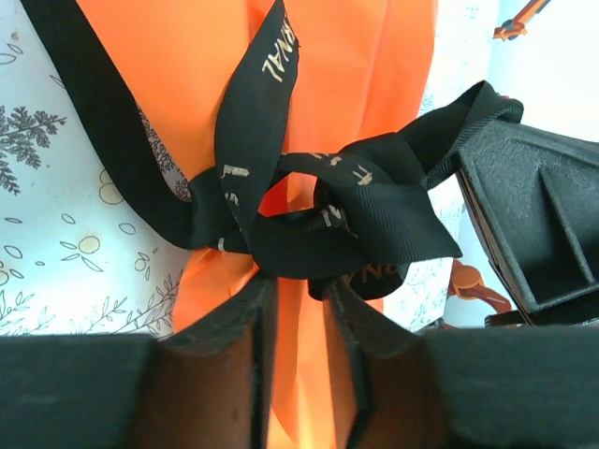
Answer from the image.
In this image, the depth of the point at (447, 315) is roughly 68 centimeters.
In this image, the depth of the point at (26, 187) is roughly 14 centimeters.
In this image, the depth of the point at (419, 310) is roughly 52 centimeters.
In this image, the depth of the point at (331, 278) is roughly 12 centimeters.
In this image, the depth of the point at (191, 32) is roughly 11 centimeters.
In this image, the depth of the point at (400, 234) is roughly 10 centimeters.
